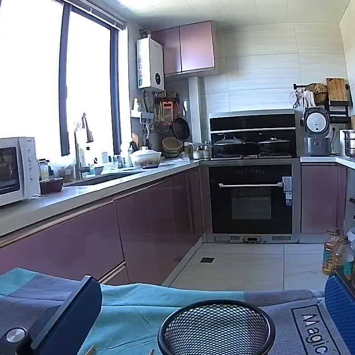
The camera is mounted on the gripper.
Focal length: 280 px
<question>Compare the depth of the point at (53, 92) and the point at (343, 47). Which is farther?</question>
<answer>the point at (343, 47)</answer>
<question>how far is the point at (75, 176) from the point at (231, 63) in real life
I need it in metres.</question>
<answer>2.13 m</answer>
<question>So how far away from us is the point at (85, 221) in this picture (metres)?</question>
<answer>1.06 m</answer>
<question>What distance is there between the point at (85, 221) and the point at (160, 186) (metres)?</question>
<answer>0.80 m</answer>
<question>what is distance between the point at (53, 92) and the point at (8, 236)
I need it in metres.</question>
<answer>1.39 m</answer>
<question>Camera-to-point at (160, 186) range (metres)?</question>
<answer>1.81 m</answer>
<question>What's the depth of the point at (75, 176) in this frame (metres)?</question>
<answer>1.70 m</answer>
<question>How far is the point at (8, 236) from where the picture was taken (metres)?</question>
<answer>0.71 m</answer>
